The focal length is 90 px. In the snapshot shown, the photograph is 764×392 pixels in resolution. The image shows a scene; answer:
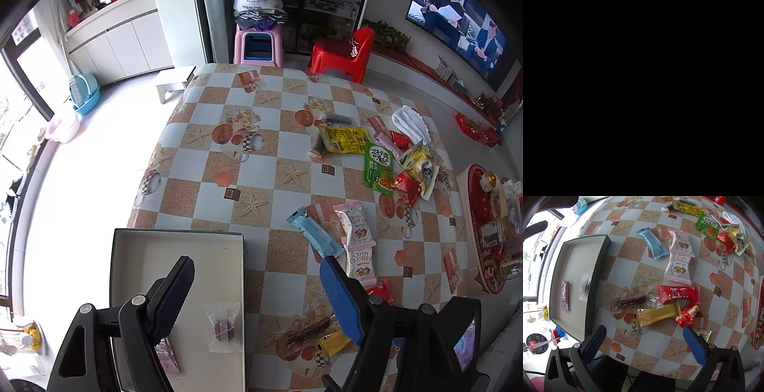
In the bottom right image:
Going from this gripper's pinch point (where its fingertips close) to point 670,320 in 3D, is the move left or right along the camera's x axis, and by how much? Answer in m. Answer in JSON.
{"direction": "right", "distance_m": 0.054}

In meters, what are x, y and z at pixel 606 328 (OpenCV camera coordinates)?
(-0.094, 0.074, 0.212)

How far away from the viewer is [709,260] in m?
0.177

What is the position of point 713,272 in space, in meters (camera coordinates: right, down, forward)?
(0.168, -0.066, 0.177)

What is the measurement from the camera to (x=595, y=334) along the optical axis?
0.263 feet

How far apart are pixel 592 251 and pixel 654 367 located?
14.21 inches

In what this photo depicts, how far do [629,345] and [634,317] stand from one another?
74 millimetres

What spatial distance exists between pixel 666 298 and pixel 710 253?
0.573ft

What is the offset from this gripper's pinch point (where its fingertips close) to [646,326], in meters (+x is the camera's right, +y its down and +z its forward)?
(0.002, 0.024, 0.070)

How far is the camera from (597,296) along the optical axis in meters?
0.214

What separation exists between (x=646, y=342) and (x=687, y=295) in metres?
0.137

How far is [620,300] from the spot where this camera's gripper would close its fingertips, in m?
0.090

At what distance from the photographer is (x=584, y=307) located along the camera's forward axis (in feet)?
0.706

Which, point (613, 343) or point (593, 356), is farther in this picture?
point (613, 343)

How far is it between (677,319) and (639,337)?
9.4 centimetres

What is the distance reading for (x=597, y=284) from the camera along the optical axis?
0.209 m

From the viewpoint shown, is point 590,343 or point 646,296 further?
point 646,296

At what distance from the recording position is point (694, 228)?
0.587 feet

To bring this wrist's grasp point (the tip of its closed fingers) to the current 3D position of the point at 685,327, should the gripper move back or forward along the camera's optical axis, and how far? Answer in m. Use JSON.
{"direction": "back", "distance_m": 0.030}

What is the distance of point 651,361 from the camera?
7.77 inches

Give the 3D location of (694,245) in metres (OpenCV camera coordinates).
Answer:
(0.127, -0.136, 0.181)

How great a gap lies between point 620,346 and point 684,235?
311mm

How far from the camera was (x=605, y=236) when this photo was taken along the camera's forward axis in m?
0.175

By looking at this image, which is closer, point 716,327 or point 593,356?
point 593,356

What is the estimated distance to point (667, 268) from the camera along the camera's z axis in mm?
180
